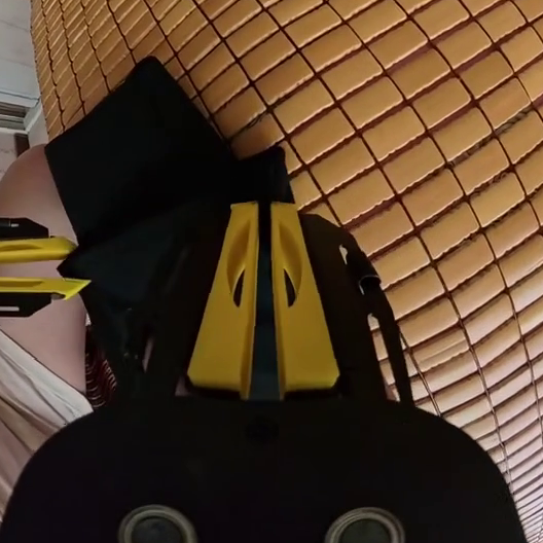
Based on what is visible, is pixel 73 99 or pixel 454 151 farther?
pixel 73 99

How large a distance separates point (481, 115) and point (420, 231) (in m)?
0.09

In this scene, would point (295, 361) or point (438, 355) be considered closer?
point (295, 361)

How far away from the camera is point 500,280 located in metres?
0.17

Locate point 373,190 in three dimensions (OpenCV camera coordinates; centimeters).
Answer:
(7.0, -5.3, 18.4)

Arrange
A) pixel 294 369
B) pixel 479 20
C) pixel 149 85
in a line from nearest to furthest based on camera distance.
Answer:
1. pixel 294 369
2. pixel 479 20
3. pixel 149 85

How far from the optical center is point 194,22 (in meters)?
0.19

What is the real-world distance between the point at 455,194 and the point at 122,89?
11.10 inches

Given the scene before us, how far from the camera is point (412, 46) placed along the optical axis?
14.7 centimetres

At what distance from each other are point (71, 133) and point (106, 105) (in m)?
0.05

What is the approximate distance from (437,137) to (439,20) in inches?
3.65

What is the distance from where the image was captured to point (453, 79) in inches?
5.76

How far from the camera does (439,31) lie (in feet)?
0.45

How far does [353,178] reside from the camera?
188 millimetres

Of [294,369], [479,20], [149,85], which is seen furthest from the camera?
[149,85]

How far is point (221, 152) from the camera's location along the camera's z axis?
0.655 ft

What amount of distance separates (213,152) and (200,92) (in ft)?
0.21

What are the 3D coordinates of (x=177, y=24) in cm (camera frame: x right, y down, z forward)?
(-9.0, -22.6, 19.4)

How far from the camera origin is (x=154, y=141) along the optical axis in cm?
20.5

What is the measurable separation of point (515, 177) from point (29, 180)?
0.56 metres

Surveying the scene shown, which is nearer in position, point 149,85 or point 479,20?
point 479,20

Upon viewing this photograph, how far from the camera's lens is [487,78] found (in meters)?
0.14

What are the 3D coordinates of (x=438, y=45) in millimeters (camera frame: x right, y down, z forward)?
(122, -151, 141)
